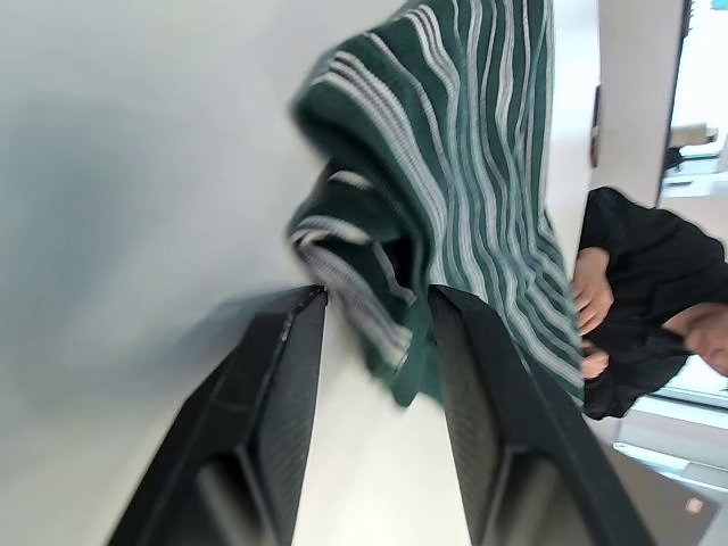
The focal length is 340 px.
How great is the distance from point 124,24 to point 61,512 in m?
0.092

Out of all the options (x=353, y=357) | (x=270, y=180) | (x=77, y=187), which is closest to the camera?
(x=77, y=187)

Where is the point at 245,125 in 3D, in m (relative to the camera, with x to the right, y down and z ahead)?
(-0.027, -0.038, 0.080)

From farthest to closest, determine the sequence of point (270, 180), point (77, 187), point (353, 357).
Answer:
point (353, 357)
point (270, 180)
point (77, 187)

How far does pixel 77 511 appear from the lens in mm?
66

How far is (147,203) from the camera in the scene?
67mm

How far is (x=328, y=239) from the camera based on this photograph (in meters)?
0.092

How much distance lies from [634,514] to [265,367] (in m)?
0.059

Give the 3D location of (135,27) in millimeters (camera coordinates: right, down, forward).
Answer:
(-42, -49, 63)

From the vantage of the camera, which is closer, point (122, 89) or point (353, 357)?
point (122, 89)

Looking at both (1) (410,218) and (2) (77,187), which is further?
(1) (410,218)

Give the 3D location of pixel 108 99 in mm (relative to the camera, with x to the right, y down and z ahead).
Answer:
(-46, -35, 62)

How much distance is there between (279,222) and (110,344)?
0.144ft

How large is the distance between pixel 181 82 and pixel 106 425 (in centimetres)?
7.0

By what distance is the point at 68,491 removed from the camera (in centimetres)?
6.5

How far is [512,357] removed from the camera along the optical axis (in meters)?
0.064

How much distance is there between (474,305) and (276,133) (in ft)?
0.207

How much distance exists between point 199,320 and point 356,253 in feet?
0.137

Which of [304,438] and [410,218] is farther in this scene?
[410,218]

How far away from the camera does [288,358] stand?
0.068m

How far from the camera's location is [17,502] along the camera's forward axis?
59mm

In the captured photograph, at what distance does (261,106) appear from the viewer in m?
0.082

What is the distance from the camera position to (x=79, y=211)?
60 mm
